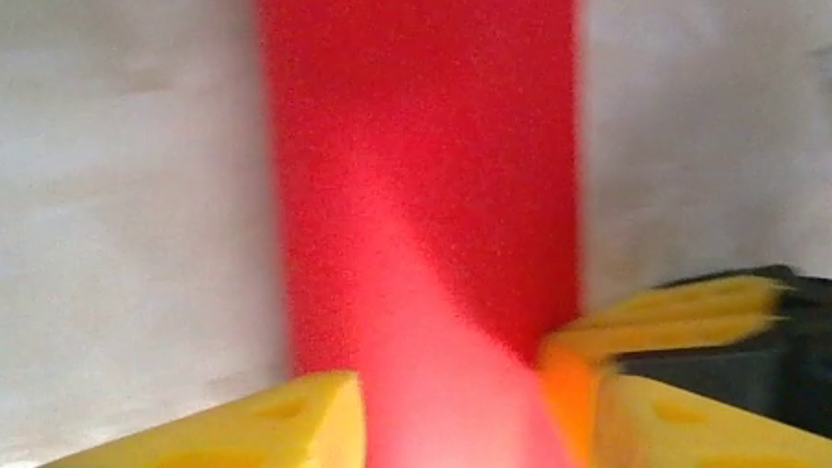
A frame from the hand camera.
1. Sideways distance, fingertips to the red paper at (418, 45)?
left 1.4 cm
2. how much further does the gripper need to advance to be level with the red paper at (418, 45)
around 9.0 cm
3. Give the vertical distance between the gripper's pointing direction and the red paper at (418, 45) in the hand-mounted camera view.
up 1.9 cm
